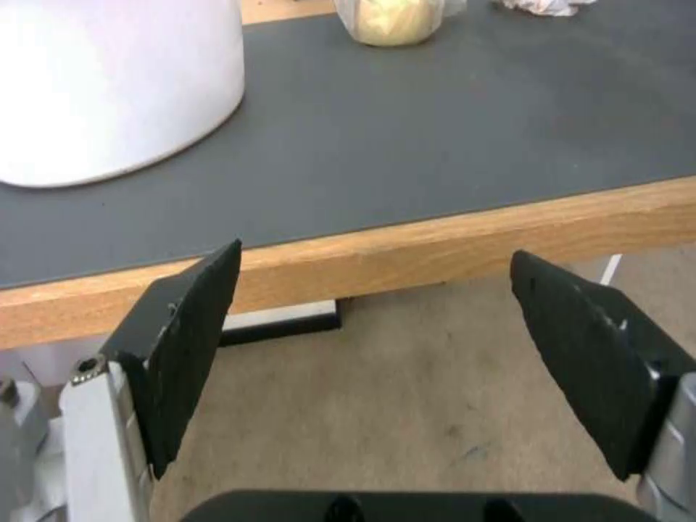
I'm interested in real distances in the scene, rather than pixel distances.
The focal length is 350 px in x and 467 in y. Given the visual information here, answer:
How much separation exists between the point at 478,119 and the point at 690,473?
0.22 metres

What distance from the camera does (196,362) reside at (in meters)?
0.10

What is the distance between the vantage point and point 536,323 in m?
0.11

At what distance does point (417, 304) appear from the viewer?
119.8 centimetres

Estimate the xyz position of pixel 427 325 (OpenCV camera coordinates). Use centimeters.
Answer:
(26.7, 15.2, 113.5)

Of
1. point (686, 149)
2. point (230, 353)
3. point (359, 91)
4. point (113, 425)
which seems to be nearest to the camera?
point (113, 425)

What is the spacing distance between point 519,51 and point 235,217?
0.30m

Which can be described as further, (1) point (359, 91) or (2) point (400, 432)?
(2) point (400, 432)

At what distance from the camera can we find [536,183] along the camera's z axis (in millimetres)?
204

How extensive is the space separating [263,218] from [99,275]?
8.5 centimetres

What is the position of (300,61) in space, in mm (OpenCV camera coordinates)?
(-45, -154, 361)

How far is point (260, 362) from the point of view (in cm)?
111.3

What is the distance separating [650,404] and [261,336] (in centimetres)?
113.9

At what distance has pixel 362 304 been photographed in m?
1.23

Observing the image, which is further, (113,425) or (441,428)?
(441,428)

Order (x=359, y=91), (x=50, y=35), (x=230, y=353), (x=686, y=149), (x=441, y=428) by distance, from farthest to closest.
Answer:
1. (x=230, y=353)
2. (x=441, y=428)
3. (x=359, y=91)
4. (x=686, y=149)
5. (x=50, y=35)

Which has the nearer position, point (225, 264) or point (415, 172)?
point (225, 264)

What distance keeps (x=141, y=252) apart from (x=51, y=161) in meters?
0.09

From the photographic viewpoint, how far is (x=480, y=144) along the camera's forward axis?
234mm

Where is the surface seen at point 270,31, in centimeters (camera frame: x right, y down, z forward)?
(-9.4, -21.9, 44.6)

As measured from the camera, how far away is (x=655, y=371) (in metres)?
0.07

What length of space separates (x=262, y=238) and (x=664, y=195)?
221 millimetres

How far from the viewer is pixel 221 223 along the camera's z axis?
19.7 centimetres
